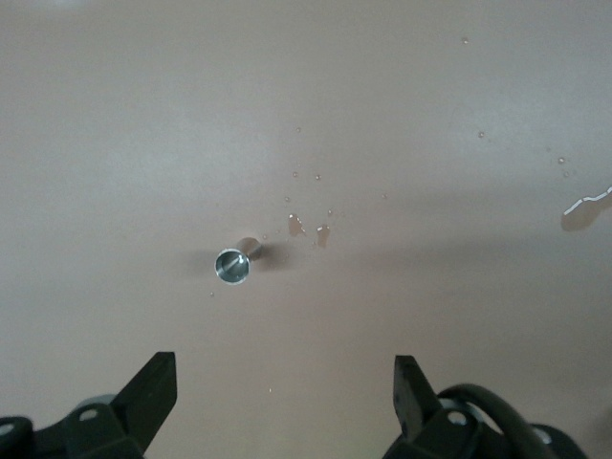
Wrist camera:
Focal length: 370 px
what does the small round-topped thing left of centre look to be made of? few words shiny metal
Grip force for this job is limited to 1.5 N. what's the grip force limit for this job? The grip force limit is 1.5 N.
Between the point at [127, 389] and the metal jigger at [231, 265], which is at greater depth? The metal jigger at [231, 265]
How far is the point at [116, 22] away from the point at [425, 56]? 47.8 centimeters
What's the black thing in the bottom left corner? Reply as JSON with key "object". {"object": "gripper finger"}
Say whether the point at [425, 56] is located less than 40 centimeters from the camera that shot this. Return a boolean. False
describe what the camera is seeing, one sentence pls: A small shiny cylindrical object sits on a plain pale surface with scattered clear liquid drops, with two black gripper fingers at the bottom of the view.
Give the 3D distance separating the metal jigger at [231, 265] and the point at [127, 389]. 39.5 centimeters
